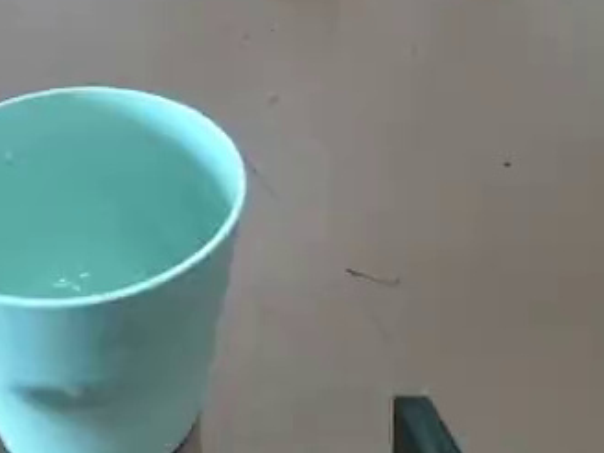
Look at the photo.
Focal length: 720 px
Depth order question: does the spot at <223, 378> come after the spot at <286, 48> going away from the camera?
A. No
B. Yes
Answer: A
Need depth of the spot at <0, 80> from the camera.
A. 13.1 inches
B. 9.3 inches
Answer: A
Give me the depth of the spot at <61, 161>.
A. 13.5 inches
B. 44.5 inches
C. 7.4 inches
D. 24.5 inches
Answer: C
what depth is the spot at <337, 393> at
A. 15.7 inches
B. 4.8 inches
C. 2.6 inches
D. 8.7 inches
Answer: D
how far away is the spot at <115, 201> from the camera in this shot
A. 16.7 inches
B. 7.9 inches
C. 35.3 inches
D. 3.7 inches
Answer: B
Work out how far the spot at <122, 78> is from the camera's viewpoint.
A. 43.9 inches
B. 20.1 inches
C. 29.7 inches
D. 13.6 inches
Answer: D
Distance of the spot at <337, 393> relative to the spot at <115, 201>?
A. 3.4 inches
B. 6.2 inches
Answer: A
